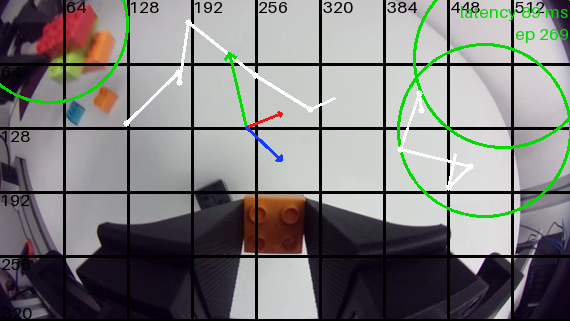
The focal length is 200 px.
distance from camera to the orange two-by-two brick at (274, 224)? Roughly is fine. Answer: 10 cm
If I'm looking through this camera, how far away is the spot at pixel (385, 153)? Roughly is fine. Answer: 23 cm
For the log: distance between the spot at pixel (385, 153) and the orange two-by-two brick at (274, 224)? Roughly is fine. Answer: 19 cm
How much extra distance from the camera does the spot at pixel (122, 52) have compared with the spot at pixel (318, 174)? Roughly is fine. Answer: 3 cm
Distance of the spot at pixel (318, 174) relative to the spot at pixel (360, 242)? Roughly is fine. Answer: 18 cm
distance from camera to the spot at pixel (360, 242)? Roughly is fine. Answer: 4 cm
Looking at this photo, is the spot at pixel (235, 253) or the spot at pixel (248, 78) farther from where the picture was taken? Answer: the spot at pixel (248, 78)
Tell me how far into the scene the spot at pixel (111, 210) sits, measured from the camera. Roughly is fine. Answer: 19 cm
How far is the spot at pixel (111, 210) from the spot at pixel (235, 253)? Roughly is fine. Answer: 22 cm
